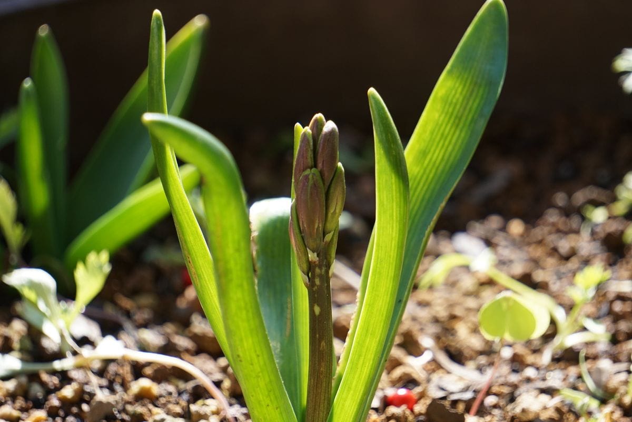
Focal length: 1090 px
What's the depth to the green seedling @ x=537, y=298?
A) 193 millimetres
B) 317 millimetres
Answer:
B)
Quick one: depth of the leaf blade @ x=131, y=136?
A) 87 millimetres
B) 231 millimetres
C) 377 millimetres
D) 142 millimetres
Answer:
C)
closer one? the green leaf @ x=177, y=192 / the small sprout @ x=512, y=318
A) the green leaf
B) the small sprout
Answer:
A)
